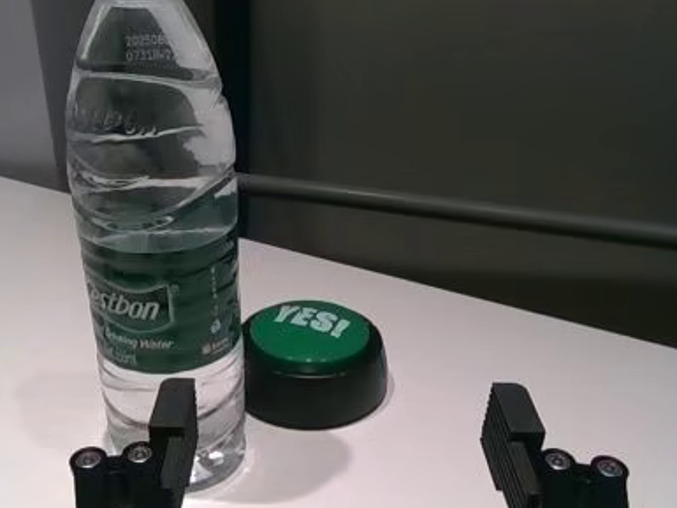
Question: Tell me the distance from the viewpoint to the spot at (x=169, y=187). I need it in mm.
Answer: Depth: 230 millimetres.

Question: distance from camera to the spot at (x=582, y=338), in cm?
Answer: Estimated at 44.4 centimetres.

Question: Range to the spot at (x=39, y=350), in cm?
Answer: 39.1 centimetres.

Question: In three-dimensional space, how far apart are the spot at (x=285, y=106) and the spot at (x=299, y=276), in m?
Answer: Around 0.550 metres.

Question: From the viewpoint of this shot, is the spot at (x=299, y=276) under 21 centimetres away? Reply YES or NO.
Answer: NO.

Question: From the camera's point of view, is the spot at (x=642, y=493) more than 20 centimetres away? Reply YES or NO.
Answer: YES.

